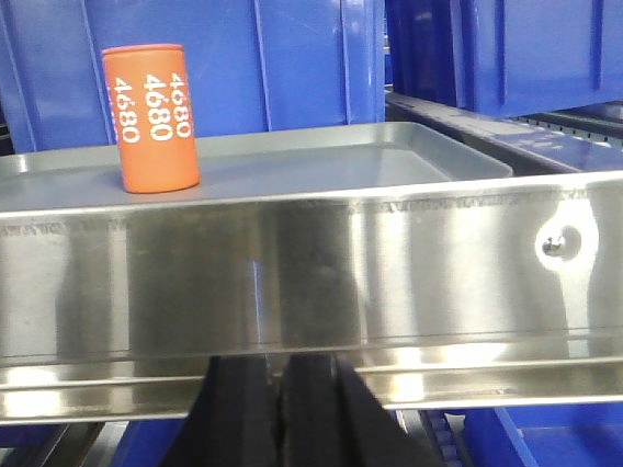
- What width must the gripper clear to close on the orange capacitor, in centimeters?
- Approx. 4.6 cm
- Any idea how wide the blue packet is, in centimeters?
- This photo doesn't show any blue packet.
